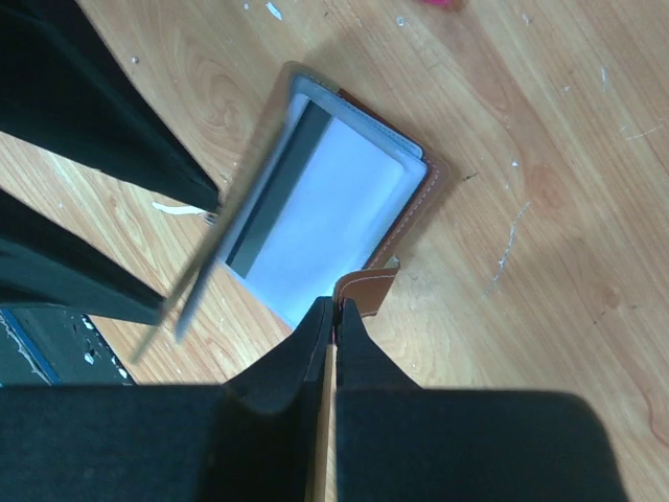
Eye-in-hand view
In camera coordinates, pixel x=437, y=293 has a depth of 19.5 cm.
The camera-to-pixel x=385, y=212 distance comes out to 17.9 cm.
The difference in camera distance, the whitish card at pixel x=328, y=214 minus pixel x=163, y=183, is 4.8 cm.
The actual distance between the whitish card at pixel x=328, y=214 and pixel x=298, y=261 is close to 2.7 cm.
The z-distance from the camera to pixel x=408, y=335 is 20.6 cm.
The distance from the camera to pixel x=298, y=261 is 20.1 cm.
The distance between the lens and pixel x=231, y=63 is 20.0 cm.
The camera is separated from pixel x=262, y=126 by 20.3 cm.
